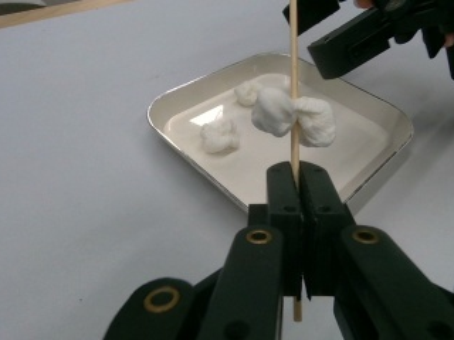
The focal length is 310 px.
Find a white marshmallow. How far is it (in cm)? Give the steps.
Pixel: (219, 135)
Opposite edges: (203, 139), (236, 131)
Span in the image = √((236 - 203)² + (139 - 131)²) = 34 px
Actual span ≈ 2.4 cm
Depth = focal length × actual span / span in the image = 310 × 2.4 / 34 = 21.9 cm
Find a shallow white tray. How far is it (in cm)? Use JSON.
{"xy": [373, 132], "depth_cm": 24.0}
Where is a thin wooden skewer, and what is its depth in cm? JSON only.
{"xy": [297, 131], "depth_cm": 11.2}
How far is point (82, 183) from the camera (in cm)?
18.8
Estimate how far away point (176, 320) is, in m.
0.051
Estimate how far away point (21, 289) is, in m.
0.143
